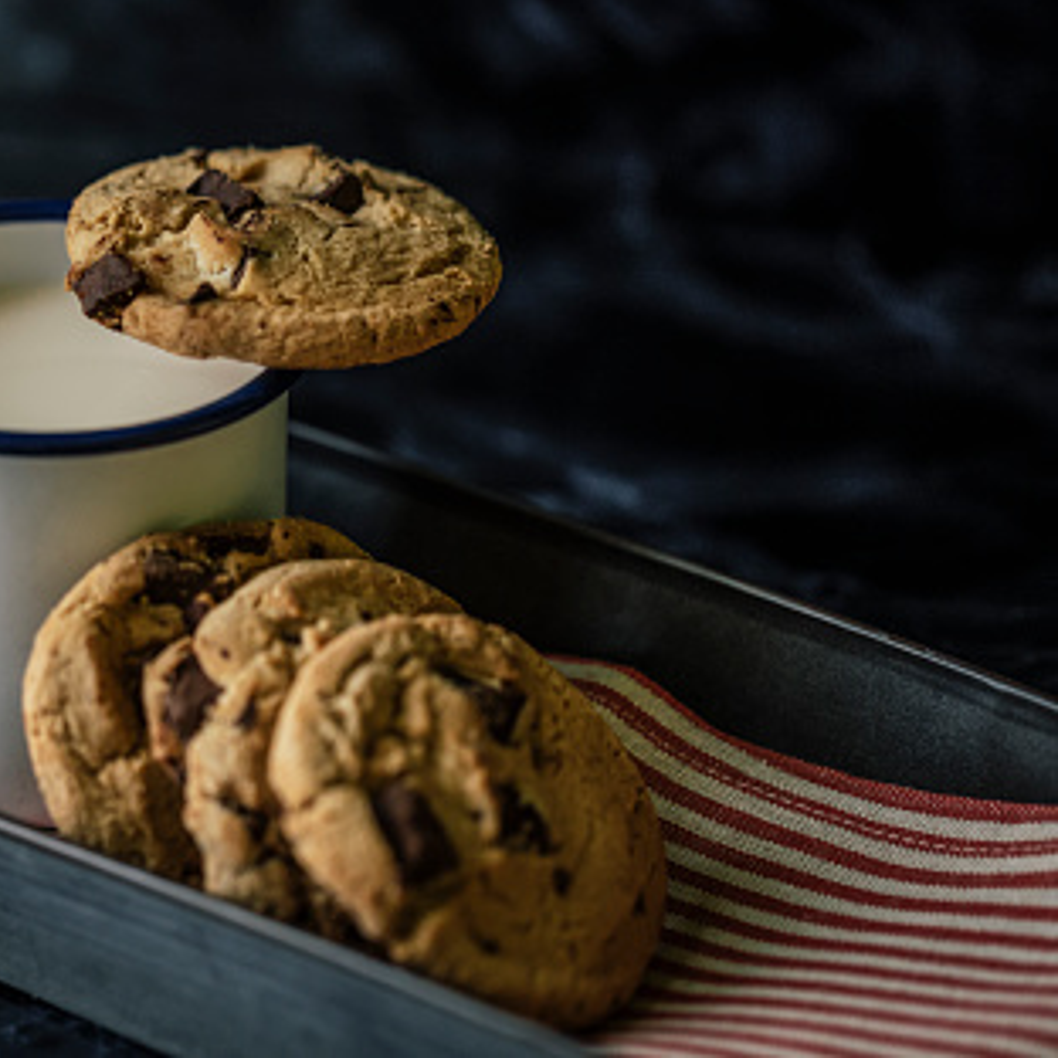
The length of the chocolate chip cookie at (x=279, y=259) is about 7cm.
Taking depth into account, the milk in mug at (x=25, y=364) and the chocolate chip cookie at (x=279, y=259) are 5cm apart.
